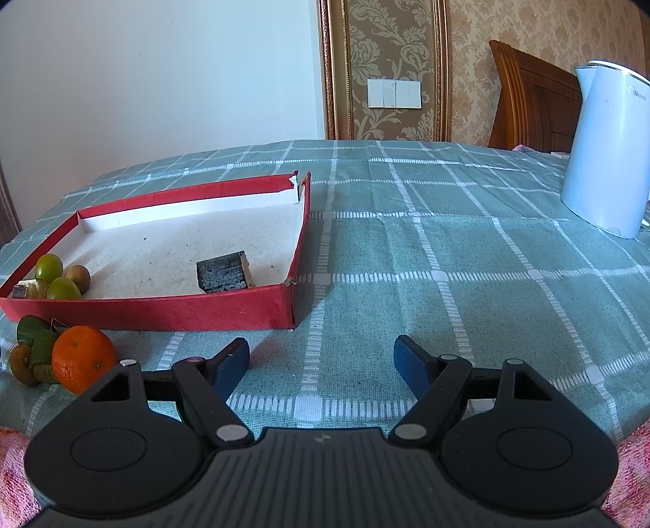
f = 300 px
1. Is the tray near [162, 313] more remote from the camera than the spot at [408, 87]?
No
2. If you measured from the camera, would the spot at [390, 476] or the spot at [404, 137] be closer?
spot at [390, 476]
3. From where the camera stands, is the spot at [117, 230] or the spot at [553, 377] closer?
spot at [553, 377]
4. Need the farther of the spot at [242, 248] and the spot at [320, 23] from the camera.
spot at [320, 23]
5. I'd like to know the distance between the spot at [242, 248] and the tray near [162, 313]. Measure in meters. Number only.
0.109
